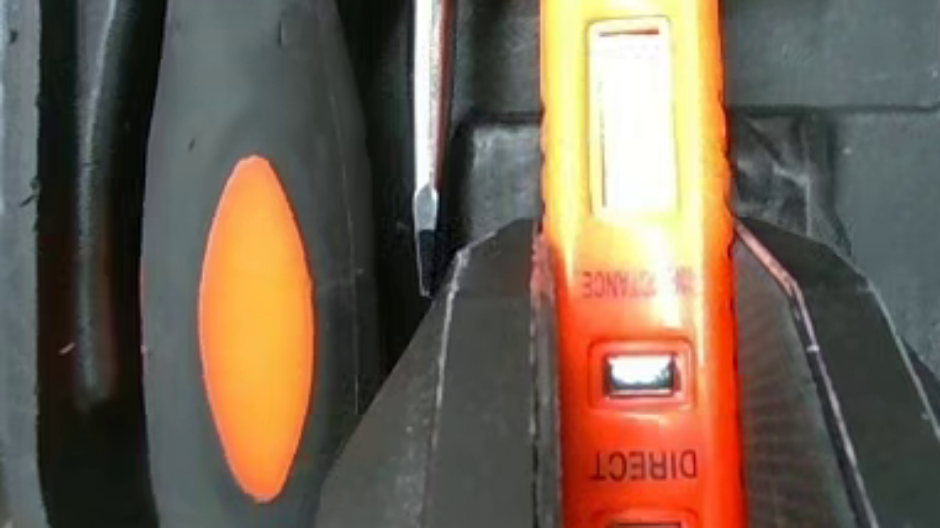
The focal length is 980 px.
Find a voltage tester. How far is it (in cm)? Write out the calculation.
Position in the image: (630, 6)
Edge pixels: (541, 124), (723, 115)
Size in pixels = sqrt((723 - 541)^2 + (124 - 115)^2) = 182 px
Actual size: about 1.8 cm
Depth = focal length * actual size / size in pixels = 980 * 1.8 / 182 = 9.7 cm
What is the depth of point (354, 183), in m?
0.10
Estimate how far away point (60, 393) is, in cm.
10.0
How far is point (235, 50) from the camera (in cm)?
9.7
